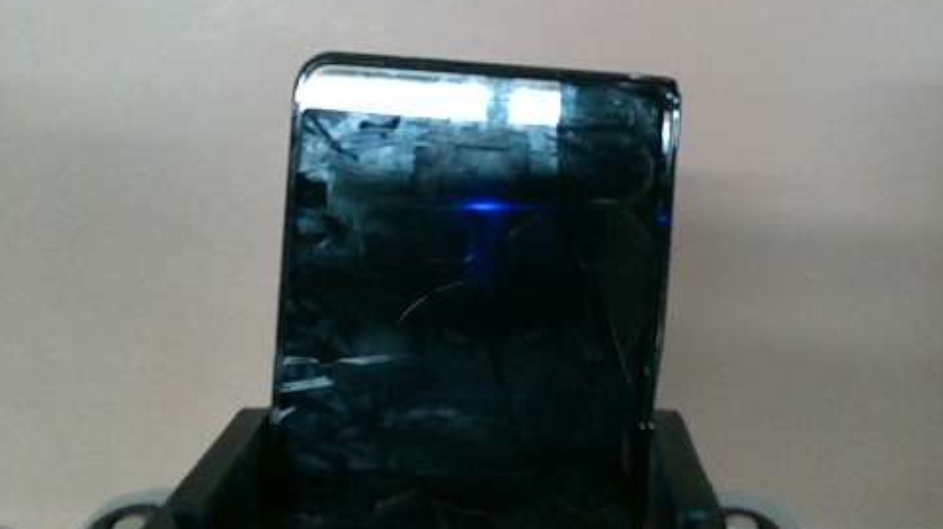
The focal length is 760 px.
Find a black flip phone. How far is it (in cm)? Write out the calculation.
Pixel: (473, 289)
Endpoints: (278, 340), (656, 368)
Size in the image = sqrt((656 - 278)^2 + (368 - 340)^2) = 379 px
Physical size: about 7.1 cm
Depth = focal length * physical size / size in the image = 760 * 7.1 / 379 = 14.2 cm
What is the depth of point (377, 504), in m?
0.140
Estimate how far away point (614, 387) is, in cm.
14.1
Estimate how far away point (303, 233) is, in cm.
14.0
